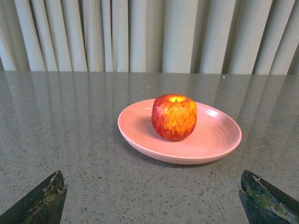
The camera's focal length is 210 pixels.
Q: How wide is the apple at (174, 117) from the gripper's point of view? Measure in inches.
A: 3 inches, roughly.
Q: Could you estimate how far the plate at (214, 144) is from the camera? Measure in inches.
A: The depth is 13 inches.
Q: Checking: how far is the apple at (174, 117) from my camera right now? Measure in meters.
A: Close to 0.30 meters.
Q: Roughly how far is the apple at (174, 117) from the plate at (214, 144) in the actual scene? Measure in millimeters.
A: Straight line: 85 millimeters.
